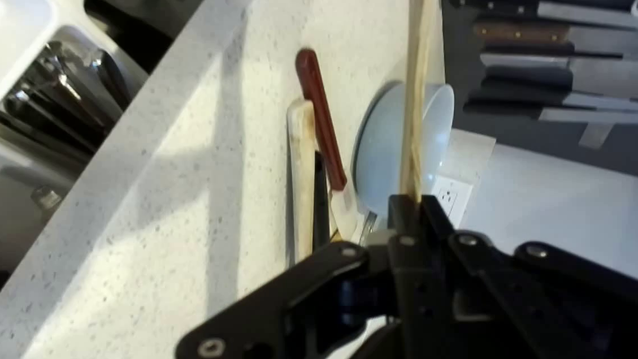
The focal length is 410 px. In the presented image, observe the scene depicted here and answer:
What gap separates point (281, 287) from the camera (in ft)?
0.340

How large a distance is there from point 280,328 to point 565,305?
75 millimetres

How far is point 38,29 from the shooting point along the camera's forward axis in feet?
0.839

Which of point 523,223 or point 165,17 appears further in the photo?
point 523,223

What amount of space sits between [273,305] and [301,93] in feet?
0.840

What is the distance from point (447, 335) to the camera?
79mm

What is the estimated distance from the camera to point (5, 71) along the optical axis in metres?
0.247

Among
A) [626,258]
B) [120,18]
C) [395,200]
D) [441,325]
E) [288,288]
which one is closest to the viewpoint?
[441,325]

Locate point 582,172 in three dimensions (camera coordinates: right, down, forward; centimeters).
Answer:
(63.0, -1.8, 96.7)

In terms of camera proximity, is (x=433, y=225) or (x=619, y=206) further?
(x=619, y=206)

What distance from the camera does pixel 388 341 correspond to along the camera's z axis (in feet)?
0.286

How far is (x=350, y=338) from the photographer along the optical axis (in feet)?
0.396

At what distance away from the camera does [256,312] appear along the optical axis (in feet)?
0.311

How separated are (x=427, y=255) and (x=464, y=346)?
4.4 centimetres

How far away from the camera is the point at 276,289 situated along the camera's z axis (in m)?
0.103

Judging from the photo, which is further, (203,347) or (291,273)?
(291,273)

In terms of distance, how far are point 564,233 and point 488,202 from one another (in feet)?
0.583

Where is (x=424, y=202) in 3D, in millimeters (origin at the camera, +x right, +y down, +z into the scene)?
(40, 9, 155)

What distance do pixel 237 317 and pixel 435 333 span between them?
0.043 metres

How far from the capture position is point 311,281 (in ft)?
0.345

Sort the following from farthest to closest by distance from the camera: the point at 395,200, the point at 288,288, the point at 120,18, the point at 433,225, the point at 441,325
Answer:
the point at 120,18 → the point at 395,200 → the point at 433,225 → the point at 288,288 → the point at 441,325

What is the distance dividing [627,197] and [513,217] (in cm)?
25.0

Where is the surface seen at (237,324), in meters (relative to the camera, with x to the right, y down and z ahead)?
(-0.018, 0.032, 0.092)
